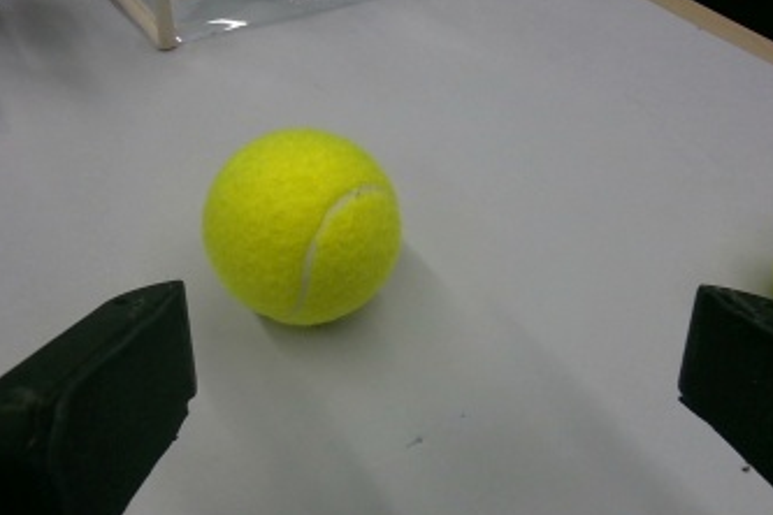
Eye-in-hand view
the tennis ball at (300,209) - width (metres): 0.06
